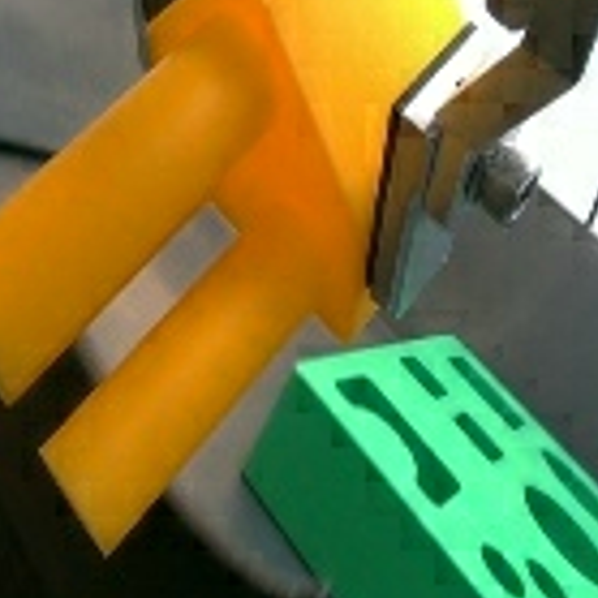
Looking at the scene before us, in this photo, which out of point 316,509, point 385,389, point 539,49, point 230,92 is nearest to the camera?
point 539,49

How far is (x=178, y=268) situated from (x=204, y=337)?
29.9 centimetres

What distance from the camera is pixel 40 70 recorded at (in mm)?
411

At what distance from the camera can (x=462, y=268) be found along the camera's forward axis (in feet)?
1.893

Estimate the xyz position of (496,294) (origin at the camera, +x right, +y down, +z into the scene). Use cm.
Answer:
(16.2, -0.3, 56.5)

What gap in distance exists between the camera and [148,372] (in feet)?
0.422

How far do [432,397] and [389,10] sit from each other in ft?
0.876

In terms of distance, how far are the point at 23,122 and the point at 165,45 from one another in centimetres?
30.1

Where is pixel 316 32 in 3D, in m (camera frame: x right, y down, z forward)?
(0.003, -0.037, 0.125)

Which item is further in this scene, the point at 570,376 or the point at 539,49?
the point at 570,376

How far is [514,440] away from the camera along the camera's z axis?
41.7cm

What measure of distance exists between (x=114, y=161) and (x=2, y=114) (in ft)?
1.023

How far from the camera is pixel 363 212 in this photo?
0.132m

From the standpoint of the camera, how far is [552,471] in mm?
442

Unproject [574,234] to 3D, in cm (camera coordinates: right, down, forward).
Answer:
(21.9, -3.9, 55.2)

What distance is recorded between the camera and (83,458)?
120 mm

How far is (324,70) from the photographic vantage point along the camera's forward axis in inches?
4.96

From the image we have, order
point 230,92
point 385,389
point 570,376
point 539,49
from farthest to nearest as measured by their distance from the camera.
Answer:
point 570,376
point 385,389
point 230,92
point 539,49

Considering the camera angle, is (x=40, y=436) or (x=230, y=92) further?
(x=40, y=436)

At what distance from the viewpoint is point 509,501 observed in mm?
342

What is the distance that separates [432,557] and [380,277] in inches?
6.38

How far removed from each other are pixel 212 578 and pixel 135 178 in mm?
88

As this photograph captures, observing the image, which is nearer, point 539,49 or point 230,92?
point 539,49
